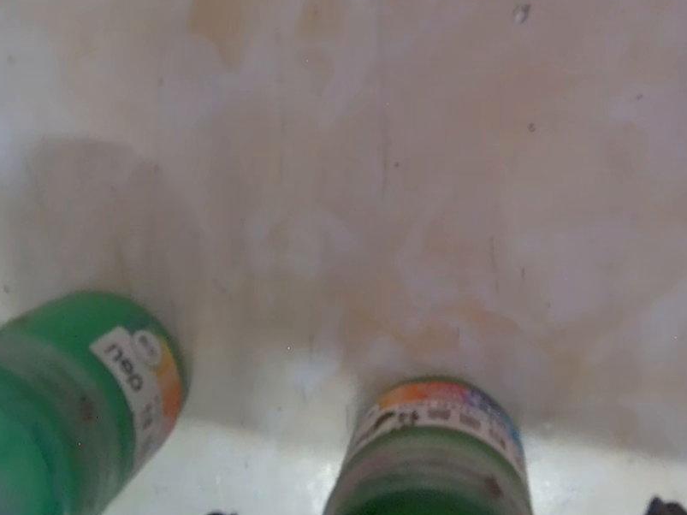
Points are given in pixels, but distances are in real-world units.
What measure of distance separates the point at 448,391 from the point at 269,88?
0.195ft

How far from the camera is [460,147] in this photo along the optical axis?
98mm

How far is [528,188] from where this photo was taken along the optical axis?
97mm

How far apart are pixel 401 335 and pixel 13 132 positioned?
3.14 inches

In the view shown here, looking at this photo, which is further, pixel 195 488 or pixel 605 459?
pixel 195 488

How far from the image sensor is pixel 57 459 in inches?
3.51

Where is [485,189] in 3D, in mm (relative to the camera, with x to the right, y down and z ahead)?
(26, -11, 99)

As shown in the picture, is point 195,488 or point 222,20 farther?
point 195,488

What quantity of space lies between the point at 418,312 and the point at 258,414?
0.037 m

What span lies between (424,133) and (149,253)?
56 mm

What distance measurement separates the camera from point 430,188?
10.1cm

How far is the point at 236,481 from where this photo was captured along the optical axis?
12.4 cm

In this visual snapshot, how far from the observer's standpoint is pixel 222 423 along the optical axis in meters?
0.121

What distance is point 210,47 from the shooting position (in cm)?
10.5

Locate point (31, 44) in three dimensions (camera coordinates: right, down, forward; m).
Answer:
(-0.055, -0.036, 0.112)

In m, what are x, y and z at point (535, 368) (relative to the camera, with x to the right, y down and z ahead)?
(0.036, 0.019, 0.104)

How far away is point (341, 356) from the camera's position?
112mm

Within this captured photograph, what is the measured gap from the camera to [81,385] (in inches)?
3.75

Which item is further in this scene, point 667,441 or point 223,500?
point 223,500

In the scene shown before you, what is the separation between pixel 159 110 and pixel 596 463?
0.333 ft
